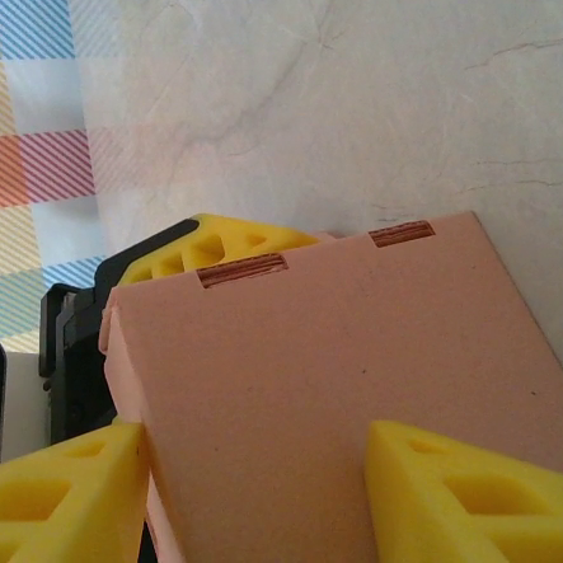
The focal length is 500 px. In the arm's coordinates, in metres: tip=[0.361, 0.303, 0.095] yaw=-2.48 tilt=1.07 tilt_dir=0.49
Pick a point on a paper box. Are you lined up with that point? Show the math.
Paper box: at (356, 374)
Going straight down, the gripper lands at: (256, 447)
Gap right in the picture ≈ -0.002 m
Gap up in the picture ≈ 0.008 m
Picture right, in the arm's axes = (cos(yaw), sin(yaw)) = (cos(-2.48), sin(-2.48)) = (-0.789, -0.614)
Picture up, in the arm's axes = (-sin(yaw), cos(yaw)) = (0.614, -0.789)
Move = gap right * picture right + gap up * picture up = -0.002 * (-0.789, -0.614) + 0.008 * (0.614, -0.789) = (0.006, -0.005) m
Goal = tip + move = (0.361, 0.303) + (0.006, -0.005) = (0.367, 0.298) m
Length of the move = sqrt(0.006^2 + (-0.005)^2) = 0.008 m
Lined up (within 0.02 m)? 0.008 < 0.02, so yes
